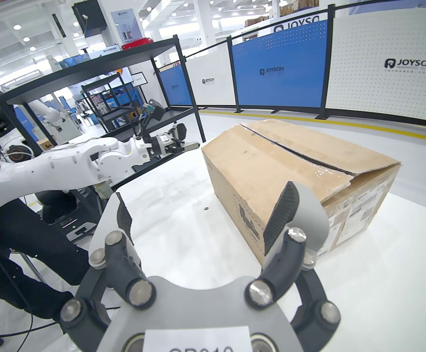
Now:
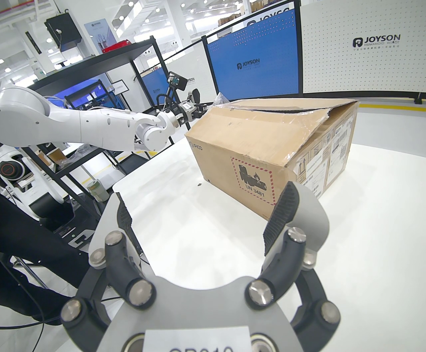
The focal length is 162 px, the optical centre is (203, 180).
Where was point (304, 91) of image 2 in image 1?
[326, 106]
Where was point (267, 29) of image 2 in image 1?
[295, 37]
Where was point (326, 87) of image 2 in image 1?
[351, 105]
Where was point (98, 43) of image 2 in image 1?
[122, 33]
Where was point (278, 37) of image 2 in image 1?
[306, 47]
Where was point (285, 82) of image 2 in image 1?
[307, 94]
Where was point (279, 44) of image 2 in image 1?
[307, 54]
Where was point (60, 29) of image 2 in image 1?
[86, 15]
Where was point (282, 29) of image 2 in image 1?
[312, 39]
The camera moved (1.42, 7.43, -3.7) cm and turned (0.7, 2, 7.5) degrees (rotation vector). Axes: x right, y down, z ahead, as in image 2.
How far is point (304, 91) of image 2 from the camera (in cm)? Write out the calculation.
Same point in image 1: (326, 106)
Lens distortion: too large to triangulate
Estimated depth ≈ 198.8 cm
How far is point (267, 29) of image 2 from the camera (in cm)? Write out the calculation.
Same point in image 1: (295, 37)
Lens distortion: too large to triangulate
Estimated depth ≈ 177.8 cm
